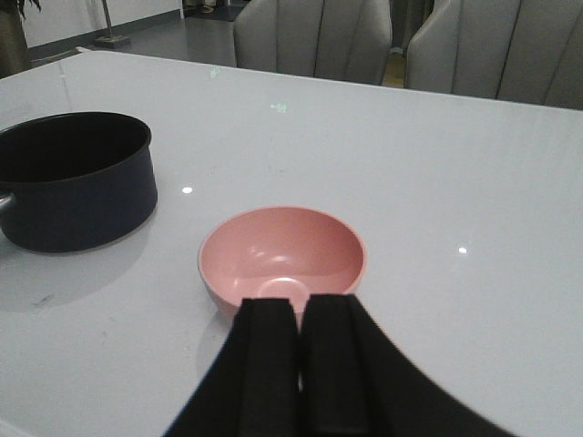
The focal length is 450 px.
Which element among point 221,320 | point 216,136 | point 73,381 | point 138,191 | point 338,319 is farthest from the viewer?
point 216,136

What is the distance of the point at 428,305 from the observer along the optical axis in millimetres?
395

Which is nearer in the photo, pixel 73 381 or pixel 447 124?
pixel 73 381

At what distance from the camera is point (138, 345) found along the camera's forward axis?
0.356 meters

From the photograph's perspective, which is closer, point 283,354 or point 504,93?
point 283,354

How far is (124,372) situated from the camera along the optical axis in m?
0.335

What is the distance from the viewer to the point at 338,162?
62.3cm

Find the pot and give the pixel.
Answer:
[74,177]

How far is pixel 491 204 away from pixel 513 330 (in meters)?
0.199

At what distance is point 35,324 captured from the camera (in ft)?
1.228

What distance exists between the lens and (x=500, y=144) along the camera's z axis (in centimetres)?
67.3

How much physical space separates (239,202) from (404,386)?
0.462 meters

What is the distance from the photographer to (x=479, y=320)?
380 mm

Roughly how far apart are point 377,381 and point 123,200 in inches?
16.29

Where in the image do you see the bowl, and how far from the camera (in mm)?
(283, 247), 422 mm

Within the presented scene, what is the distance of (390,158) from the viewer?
0.631 metres

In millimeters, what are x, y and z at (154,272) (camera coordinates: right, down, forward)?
(-128, 61, 428)

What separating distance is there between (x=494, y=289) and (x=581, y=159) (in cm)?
34.2

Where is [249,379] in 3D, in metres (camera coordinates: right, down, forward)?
(-0.007, 0.032, 0.084)
